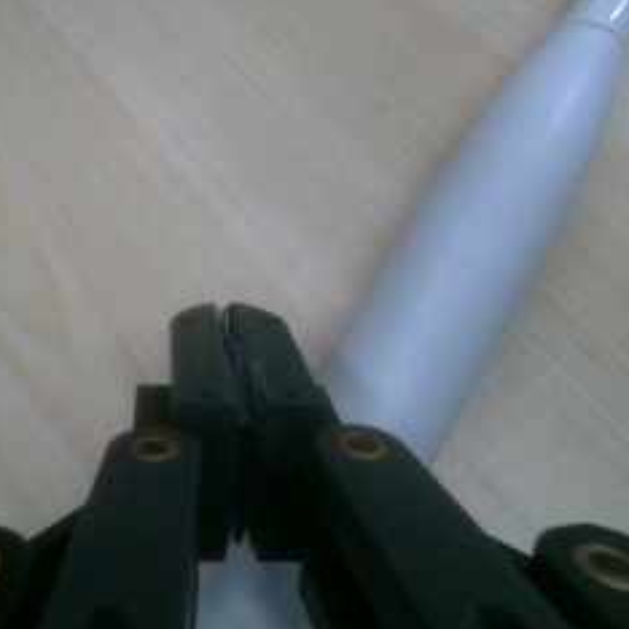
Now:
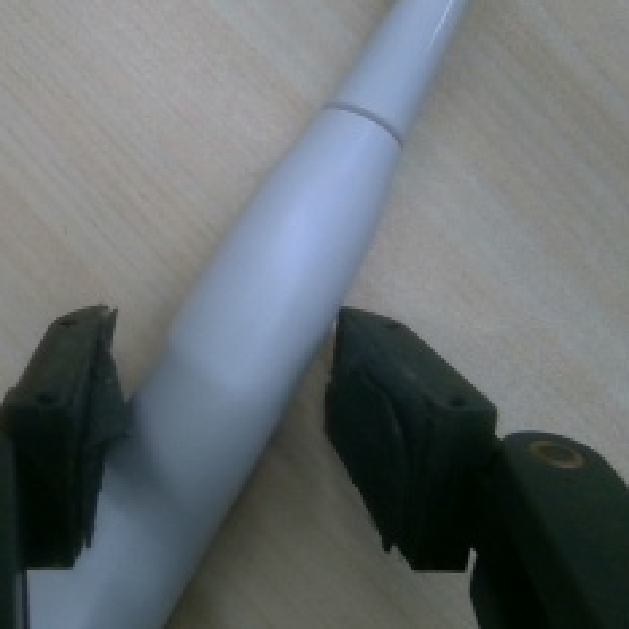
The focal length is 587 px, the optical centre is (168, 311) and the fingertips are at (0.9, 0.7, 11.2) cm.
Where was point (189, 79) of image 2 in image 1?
[401, 33]
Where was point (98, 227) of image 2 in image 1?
[323, 130]
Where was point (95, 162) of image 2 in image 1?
[322, 85]
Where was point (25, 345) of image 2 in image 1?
[253, 215]
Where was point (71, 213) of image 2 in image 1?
[300, 120]
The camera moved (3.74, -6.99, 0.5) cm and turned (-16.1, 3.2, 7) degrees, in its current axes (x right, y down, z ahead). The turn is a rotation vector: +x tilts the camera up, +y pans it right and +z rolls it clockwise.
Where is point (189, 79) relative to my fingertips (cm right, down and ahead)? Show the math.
Match in image 1: (401, 33)
Lens distortion: small
Corrected for the turn = (401, 33) rotated by (16.1, -3.2, -7) degrees = (355, -230)
Disparity in y = -230 - 79 = -309 px
Pixels from centre = -230 - 311 = -541 px
Depth = (focal length · move down - pixels from centre · move ahead) / disparity = (587 · (-6.99) - (-541) · 0.5) / (-309) = (-4103.13 - (-270.5)) / (-309) = -3832.63 / (-309) = 12.4 cm
Right of the camera = (x - centre x) · depth / focal length = (189 - 168) · 12.4 / 587 = 0.4 cm
Down from the camera = (y - centre y) · depth / focal length = (79 - 311) · 12.4 / 587 = -4.9 cm
Offset = (right, down, depth) - fingertips = (0.4, -4.9, 12.4) - (0.9, 0.7, 11.2) = (-0.5, -5.6, 1.2) cm
Between the fingers? no
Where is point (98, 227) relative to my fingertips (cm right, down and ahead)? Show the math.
Match in image 1: (323, 130)
Lens distortion: small
Corrected for the turn = (323, 130) rotated by (16.1, -3.2, -7) degrees = (271, -88)
Disparity in y = -88 - 227 = -315 px
Pixels from centre = -88 - 311 = -399 px
Depth = (focal length · move down - pixels from centre · move ahead) / disparity = (587 · (-6.99) - (-399) · 0.5) / (-315) = (-4103.13 - (-199.5)) / (-315) = -3903.63 / (-315) = 12.4 cm
Right of the camera = (x - centre x) · depth / focal length = (98 - 168) · 12.4 / 587 = -1.5 cm
Down from the camera = (y - centre y) · depth / focal length = (227 - 311) · 12.4 / 587 = -1.8 cm
Offset = (right, down, depth) - fingertips = (-1.5, -1.8, 12.4) - (0.9, 0.7, 11.2) = (-2.4, -2.5, 1.2) cm
Between the fingers? no
